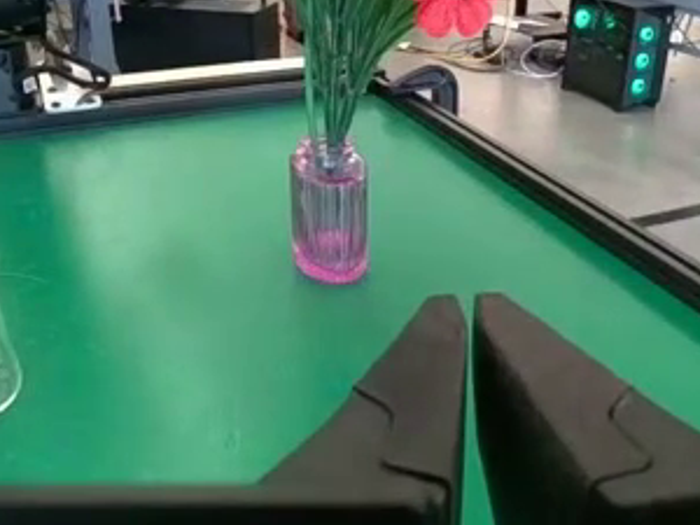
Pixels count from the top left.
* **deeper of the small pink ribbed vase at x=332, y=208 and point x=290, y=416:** small pink ribbed vase at x=332, y=208
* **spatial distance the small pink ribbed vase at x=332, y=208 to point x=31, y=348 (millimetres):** 179
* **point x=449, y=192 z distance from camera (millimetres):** 591
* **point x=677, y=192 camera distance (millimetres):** 2761
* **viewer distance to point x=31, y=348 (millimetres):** 419
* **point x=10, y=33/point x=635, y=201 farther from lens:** point x=635, y=201
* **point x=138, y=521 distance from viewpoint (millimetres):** 36
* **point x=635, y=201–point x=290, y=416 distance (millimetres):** 2596
